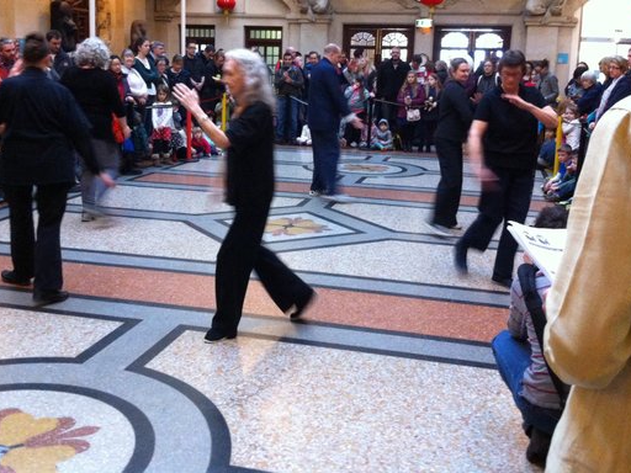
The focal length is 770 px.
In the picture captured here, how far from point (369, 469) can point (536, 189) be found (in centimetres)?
716

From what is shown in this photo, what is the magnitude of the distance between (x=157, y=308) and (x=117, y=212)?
2.90m

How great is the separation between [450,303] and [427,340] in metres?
0.71

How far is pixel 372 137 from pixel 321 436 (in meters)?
10.5

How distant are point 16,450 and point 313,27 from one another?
1644 cm

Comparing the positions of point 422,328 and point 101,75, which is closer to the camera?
point 422,328

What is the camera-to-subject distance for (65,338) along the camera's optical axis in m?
3.81

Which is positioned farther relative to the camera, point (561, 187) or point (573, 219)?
point (561, 187)

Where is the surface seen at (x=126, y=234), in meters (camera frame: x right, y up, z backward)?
(-1.50, 0.01, -6.12)

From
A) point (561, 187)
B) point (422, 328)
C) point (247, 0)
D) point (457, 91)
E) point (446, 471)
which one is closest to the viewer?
point (446, 471)

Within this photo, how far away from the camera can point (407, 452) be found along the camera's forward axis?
2762 millimetres

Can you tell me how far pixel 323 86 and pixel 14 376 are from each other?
507 cm

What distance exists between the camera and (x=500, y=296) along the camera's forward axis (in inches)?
189

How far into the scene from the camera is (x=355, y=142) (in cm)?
1319

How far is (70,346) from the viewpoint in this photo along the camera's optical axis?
12.1 feet

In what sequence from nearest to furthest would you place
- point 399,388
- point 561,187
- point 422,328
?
point 399,388, point 422,328, point 561,187

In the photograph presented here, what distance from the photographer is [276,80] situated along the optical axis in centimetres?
1363

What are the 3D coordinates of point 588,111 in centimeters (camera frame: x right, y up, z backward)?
(337, 154, -961)

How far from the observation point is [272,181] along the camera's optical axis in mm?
3732

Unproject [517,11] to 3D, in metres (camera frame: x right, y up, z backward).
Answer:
(4.54, 5.07, -17.51)

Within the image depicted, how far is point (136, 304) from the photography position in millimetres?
4366

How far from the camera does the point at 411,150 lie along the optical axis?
12.8m

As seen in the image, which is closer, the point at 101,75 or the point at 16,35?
the point at 101,75
